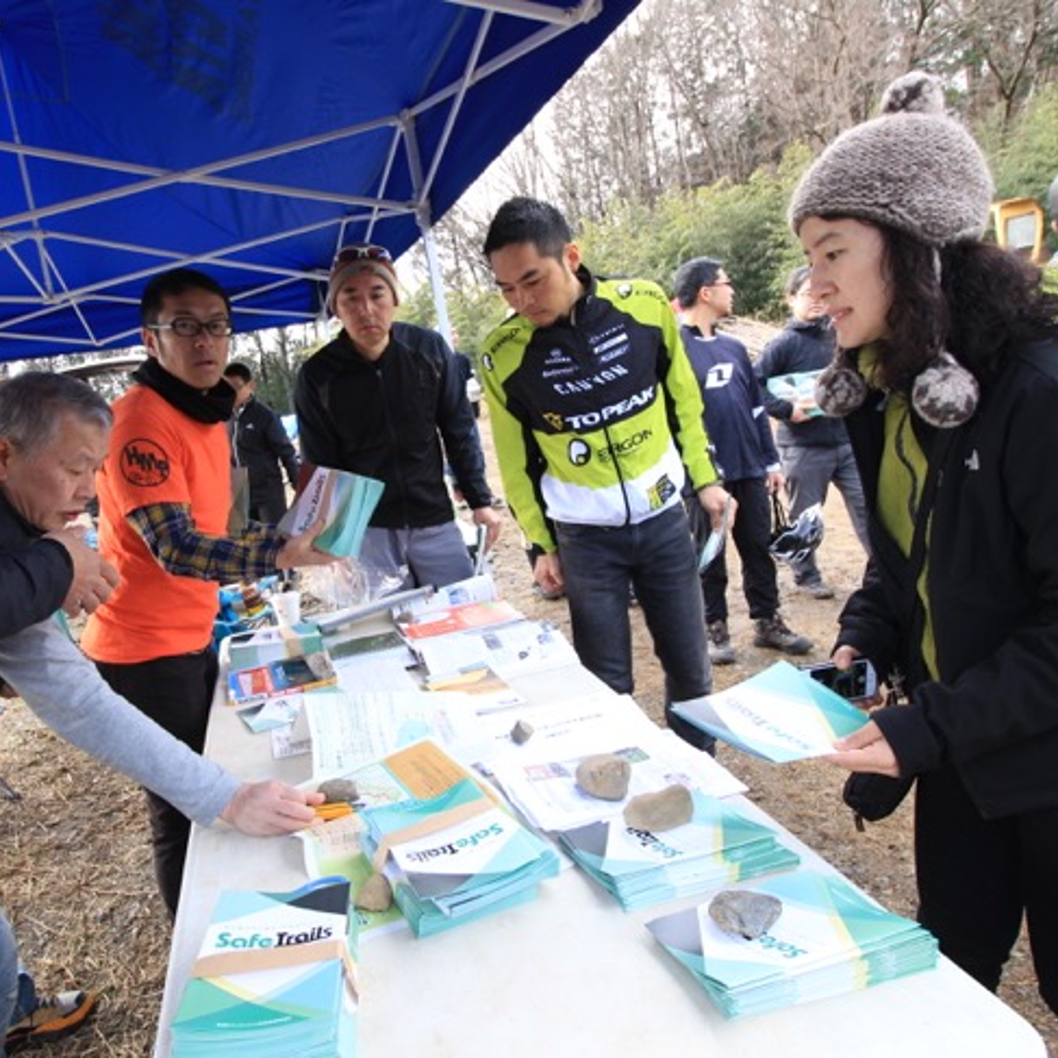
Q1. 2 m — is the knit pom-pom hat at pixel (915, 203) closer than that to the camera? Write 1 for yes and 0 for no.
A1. 1

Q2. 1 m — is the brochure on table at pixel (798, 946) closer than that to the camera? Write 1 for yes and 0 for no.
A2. 1

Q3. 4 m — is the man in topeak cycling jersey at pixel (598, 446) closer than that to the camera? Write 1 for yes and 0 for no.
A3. 1

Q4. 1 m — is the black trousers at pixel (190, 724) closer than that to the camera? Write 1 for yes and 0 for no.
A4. 0

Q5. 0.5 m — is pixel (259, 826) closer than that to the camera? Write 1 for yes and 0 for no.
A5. 0

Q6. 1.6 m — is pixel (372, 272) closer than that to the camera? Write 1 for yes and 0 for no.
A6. 0

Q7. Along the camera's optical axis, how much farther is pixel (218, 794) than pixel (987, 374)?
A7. 0.158 m

